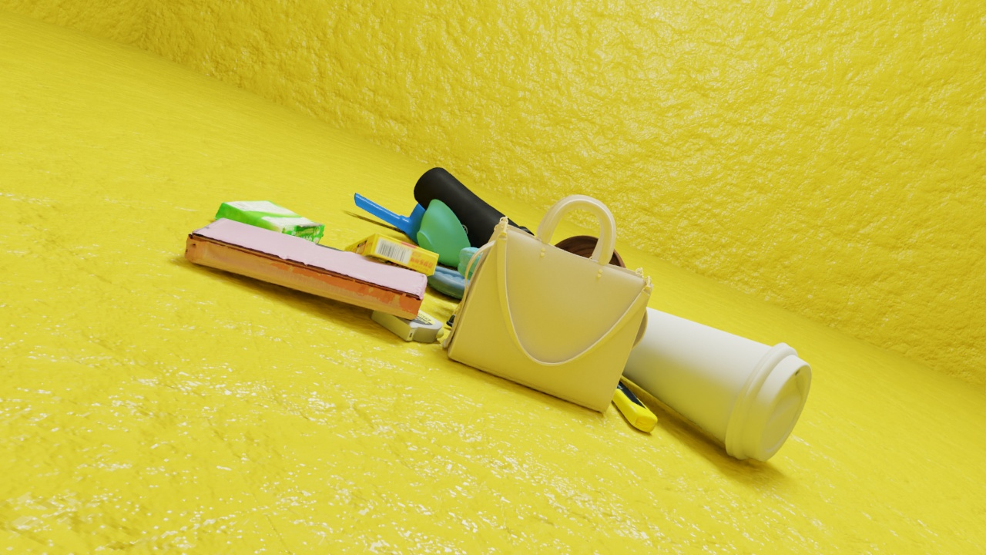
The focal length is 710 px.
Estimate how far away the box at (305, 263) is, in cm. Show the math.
Edge pixels: (188, 235), (423, 296)
Actual size parallel to the image plane ≈ 24.7 cm
Size in pixels = sqrt((423 - 188)^2 + (296 - 235)^2) = 243 px
Distance = focal length * actual size / size in pixels = 710 * 24.7 / 243 = 72.2 cm
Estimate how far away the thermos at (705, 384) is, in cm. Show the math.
Edge pixels: (632, 349), (800, 416)
Actual size parallel to the image plane ≈ 20.3 cm
Size in pixels = sqrt((800 - 632)^2 + (416 - 349)^2) = 181 px
Distance = focal length * actual size / size in pixels = 710 * 20.3 / 181 = 79.6 cm
